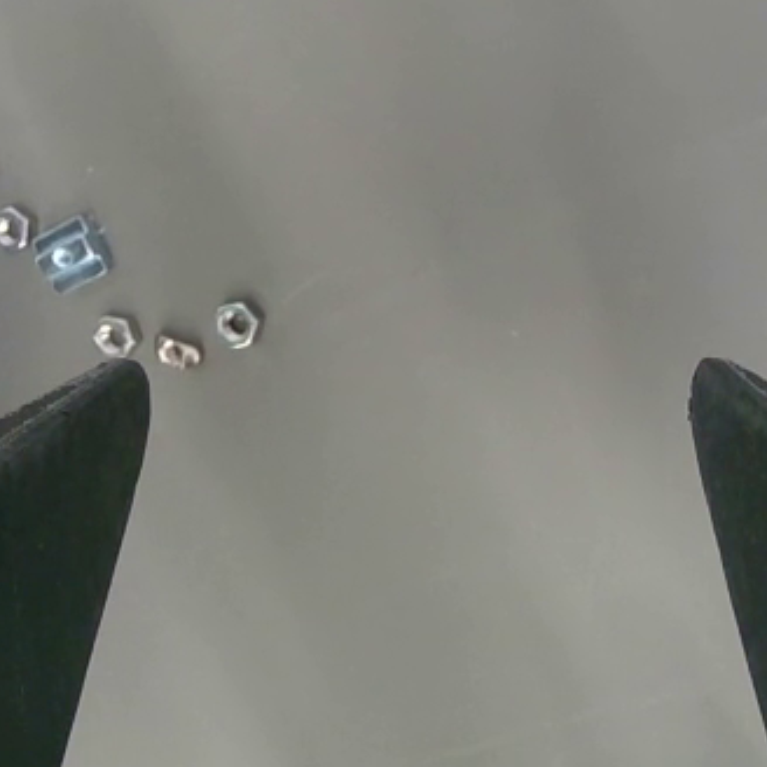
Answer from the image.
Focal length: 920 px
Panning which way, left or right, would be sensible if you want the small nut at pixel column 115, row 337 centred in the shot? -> Left.
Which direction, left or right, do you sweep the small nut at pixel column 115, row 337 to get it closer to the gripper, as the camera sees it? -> Right.
